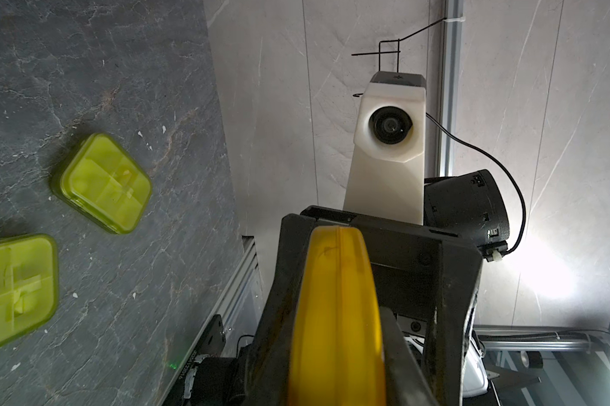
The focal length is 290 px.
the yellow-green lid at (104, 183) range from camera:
29.0 centimeters
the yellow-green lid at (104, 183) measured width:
8.8 centimeters
